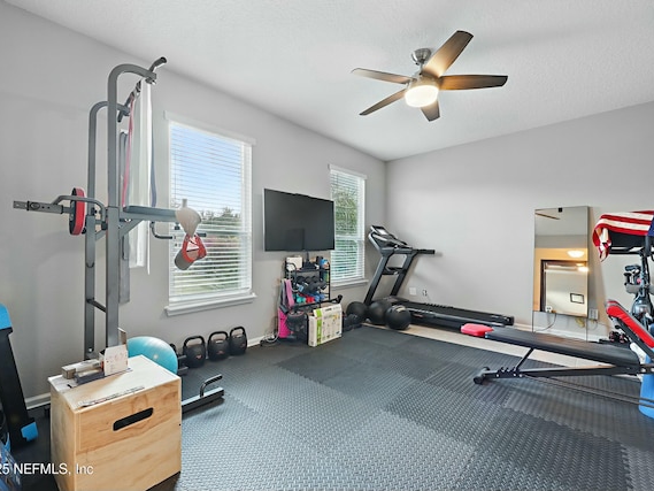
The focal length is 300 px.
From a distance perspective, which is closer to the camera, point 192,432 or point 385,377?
point 192,432

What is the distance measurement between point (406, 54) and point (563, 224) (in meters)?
3.08

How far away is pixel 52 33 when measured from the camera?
230cm

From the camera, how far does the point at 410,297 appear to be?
5.36m

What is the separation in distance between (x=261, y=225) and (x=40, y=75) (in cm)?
218

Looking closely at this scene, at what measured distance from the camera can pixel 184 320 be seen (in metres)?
3.02

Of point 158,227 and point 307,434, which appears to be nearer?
point 307,434

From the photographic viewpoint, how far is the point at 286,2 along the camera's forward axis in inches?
80.4

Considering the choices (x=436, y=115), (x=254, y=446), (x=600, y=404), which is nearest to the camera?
(x=254, y=446)

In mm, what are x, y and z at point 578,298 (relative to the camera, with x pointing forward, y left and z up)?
(3671, -3206, -674)

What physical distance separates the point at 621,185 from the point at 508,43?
8.39 ft

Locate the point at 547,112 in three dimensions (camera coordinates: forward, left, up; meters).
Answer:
(3.56, -2.72, 1.64)

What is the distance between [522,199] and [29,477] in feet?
17.7

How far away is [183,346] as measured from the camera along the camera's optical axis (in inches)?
116

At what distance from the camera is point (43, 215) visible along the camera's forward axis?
2.24 m

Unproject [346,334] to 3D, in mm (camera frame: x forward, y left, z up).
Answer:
(4102, -277, -1229)

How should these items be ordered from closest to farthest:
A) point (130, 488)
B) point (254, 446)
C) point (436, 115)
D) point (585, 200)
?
point (130, 488) < point (254, 446) < point (436, 115) < point (585, 200)

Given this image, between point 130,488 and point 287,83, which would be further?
point 287,83

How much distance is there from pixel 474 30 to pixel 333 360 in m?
3.18

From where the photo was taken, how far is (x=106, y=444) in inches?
53.9

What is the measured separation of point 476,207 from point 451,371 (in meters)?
2.77

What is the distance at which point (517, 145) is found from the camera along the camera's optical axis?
4210mm

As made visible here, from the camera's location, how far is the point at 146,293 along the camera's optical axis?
9.12 feet
